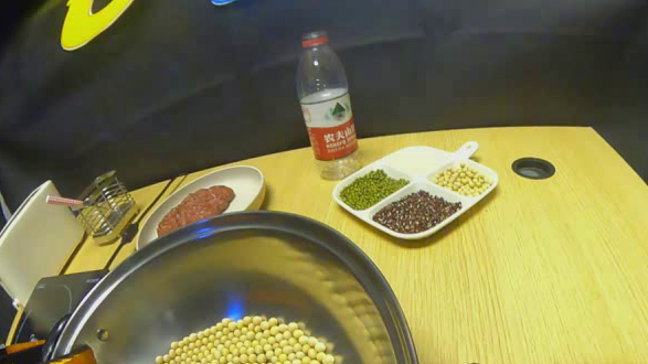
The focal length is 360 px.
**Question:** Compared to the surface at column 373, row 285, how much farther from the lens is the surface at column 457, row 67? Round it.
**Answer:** 35 centimeters

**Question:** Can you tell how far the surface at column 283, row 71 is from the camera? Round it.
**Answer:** 57 centimeters

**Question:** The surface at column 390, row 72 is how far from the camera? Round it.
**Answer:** 53 centimeters

